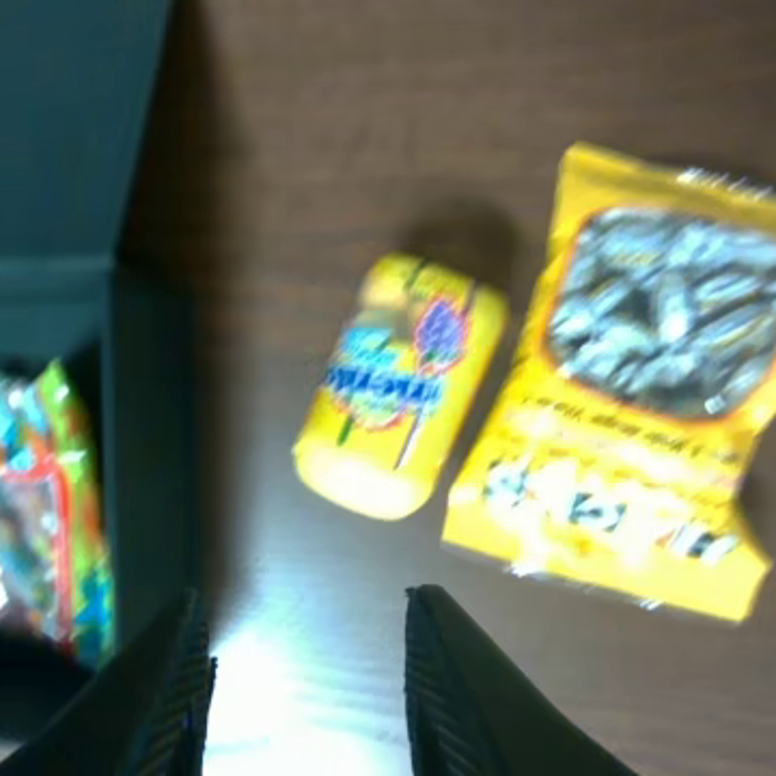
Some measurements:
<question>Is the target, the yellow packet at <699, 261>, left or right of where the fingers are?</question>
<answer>right</answer>
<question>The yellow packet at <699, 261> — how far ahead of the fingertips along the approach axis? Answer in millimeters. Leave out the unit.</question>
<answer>179</answer>
